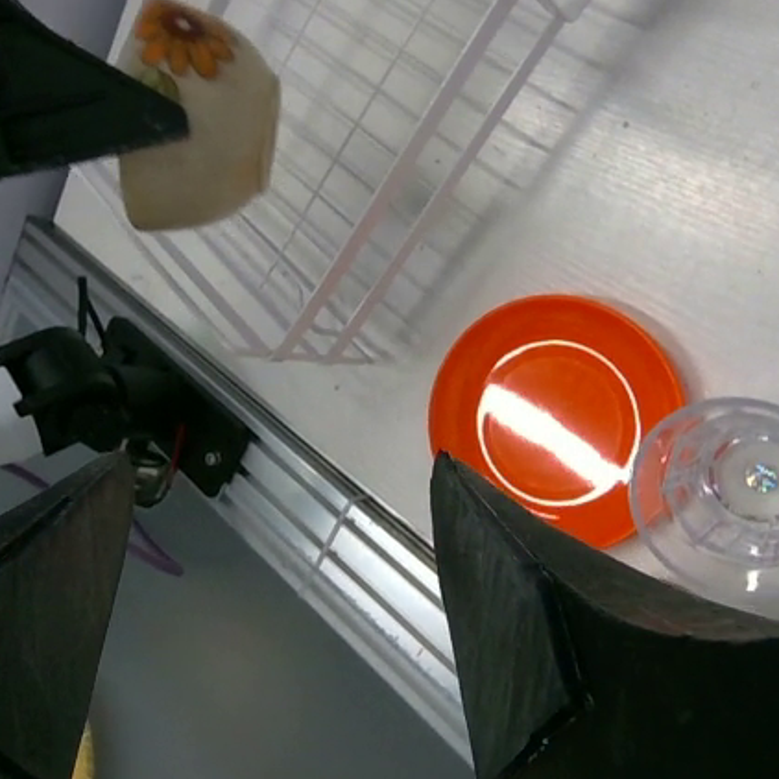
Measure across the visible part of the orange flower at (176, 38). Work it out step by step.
Real span ≈ 4.7 cm
Endpoints: (135, 24), (233, 59)
Span in the image = sqrt((233 - 135)^2 + (59 - 24)^2) = 104 px
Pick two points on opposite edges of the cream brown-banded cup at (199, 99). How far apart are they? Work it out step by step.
Real span ≈ 10.0 cm
Endpoints: (198, 9), (201, 223)
Span in the image = sqrt((201 - 198)^2 + (223 - 9)^2) = 214 px
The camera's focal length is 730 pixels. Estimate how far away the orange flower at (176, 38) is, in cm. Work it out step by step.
Distance = focal length * real span / span in the image = 730 * 4.7 / 104 = 33.0 cm
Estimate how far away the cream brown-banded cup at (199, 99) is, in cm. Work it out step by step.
Distance = focal length * real span / span in the image = 730 * 10.0 / 214 = 34.1 cm
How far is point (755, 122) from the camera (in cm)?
37.1
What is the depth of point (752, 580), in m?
0.370
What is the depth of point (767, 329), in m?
0.368
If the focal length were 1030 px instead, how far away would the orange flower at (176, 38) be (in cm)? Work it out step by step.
Distance = focal length * real span / span in the image = 1030 * 4.7 / 104 = 46.5 cm
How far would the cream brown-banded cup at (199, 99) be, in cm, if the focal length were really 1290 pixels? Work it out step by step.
Distance = focal length * real span / span in the image = 1290 * 10.0 / 214 = 60.3 cm
